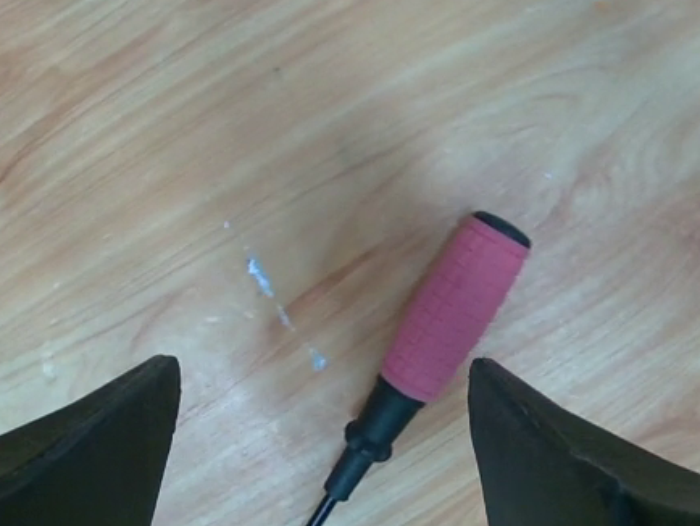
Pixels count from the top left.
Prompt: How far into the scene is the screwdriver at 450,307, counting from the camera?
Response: 175 millimeters

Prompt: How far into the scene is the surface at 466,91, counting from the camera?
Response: 188 millimeters

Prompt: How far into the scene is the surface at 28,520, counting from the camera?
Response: 79 millimeters

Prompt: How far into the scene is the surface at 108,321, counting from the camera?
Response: 201 millimeters

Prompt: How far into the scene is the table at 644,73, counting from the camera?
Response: 184 millimeters

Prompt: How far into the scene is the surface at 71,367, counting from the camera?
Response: 203 millimeters

